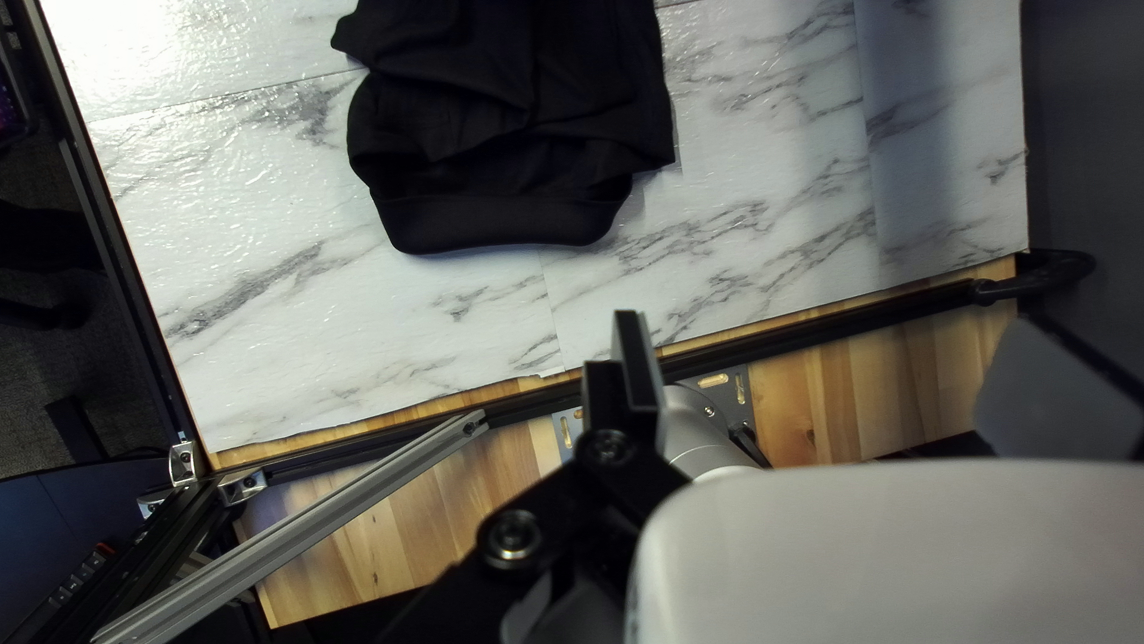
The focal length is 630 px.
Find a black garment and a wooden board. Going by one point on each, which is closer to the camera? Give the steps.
Black garment: at (510, 108), depth ≈ 48.0 cm
Wooden board: at (860, 396), depth ≈ 61.1 cm
Comparison: 48.0 < 61.1
Closer: black garment
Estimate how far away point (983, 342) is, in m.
0.620
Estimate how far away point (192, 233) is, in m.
0.486
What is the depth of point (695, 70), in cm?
52.2
